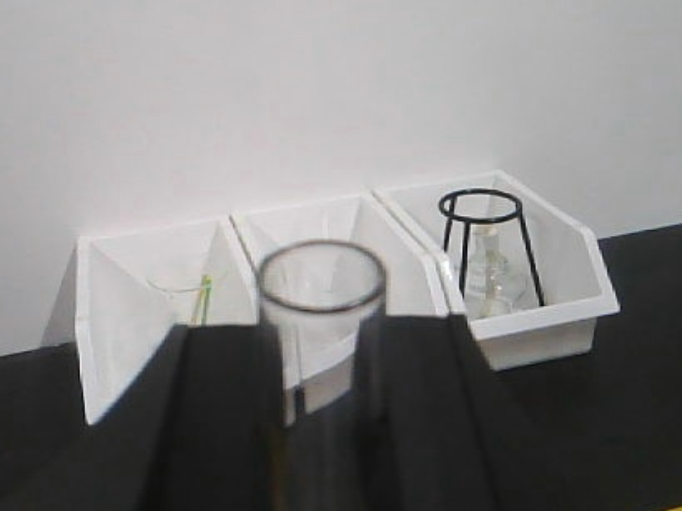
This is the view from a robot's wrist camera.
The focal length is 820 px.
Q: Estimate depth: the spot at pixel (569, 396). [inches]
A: It's about 29.1 in away.
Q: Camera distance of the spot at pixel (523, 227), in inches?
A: Looks like 32.2 in.
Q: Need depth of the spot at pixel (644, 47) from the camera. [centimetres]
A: I'd say 92.8 cm.
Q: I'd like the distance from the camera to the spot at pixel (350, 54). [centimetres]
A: Estimated at 82.7 cm.
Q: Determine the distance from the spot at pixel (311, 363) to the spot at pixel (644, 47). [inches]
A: 36.4 in
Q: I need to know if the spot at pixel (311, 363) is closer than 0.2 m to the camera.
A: Yep.
